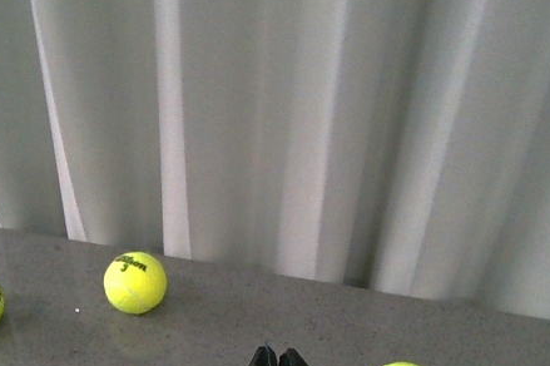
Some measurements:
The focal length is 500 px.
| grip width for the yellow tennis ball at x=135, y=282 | 2.7 in |
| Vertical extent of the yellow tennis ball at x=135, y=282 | 2.5 in |
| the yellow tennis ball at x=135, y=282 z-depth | 21.4 in |
